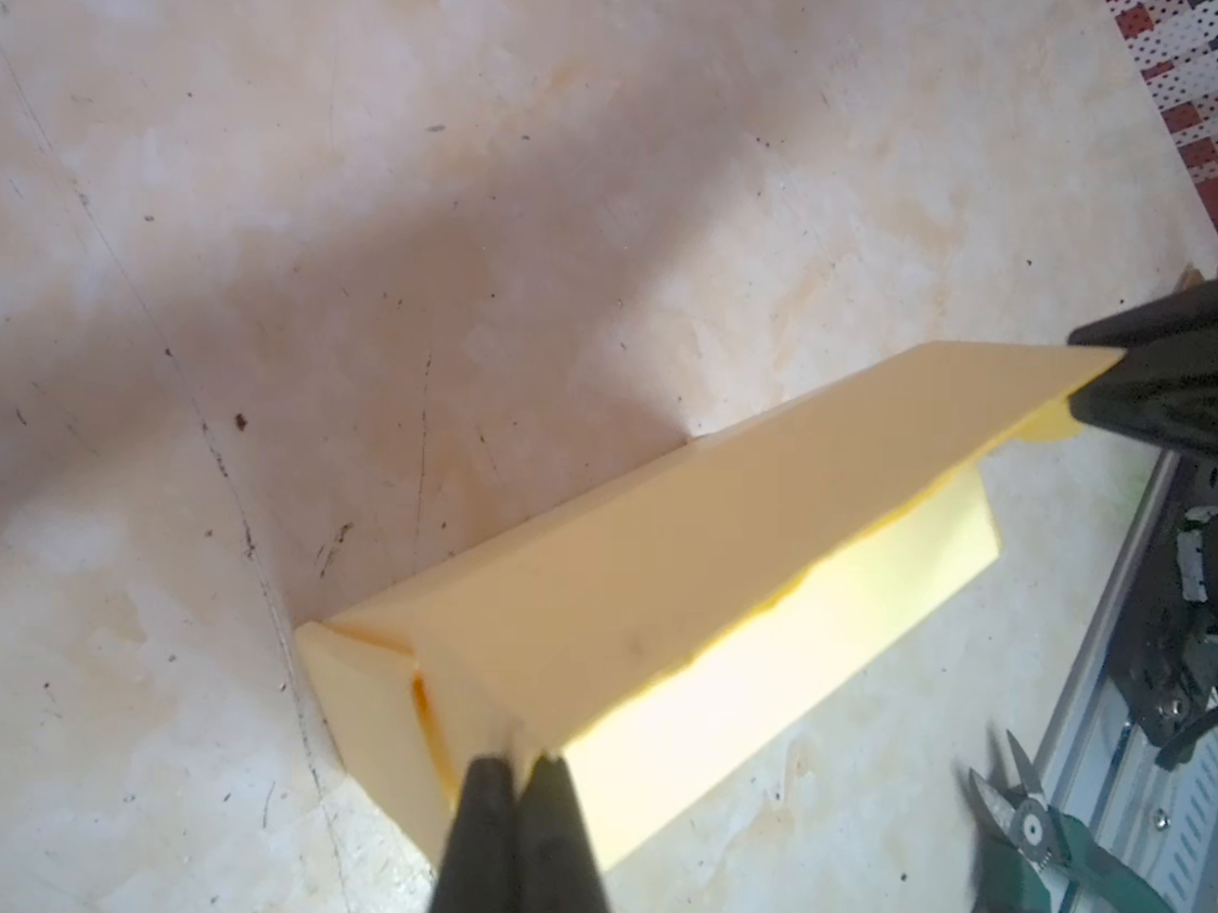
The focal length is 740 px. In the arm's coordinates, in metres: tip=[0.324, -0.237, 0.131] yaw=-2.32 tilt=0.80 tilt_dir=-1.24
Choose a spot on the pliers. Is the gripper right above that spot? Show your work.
Pliers: pixel (1038, 836)
Going straight down, the gripper lands at: (320, 682)
Error right in the image ≈ 0.304 m
Error up in the image ≈ -0.079 m
Image right, in the arm's axes = (cos(yaw), sin(yaw)) = (cos(-2.32), sin(-2.32)) = (-0.681, -0.732)
Image up, in the arm's axes = (-sin(yaw), cos(yaw)) = (0.732, -0.681)
Move = error right × image right + error up × image up = 0.304 × (-0.681, -0.732) + (-0.079) × (0.732, -0.681) = (-0.265, -0.169) m
Goal = tip + move = (0.324, -0.237) + (-0.265, -0.169) = (0.059, -0.406) m
Distance to move = √((-0.265)² + (-0.169)²) = 0.314 m
Lined up (within 0.02 m)? 0.314 ≥ 0.02, so no
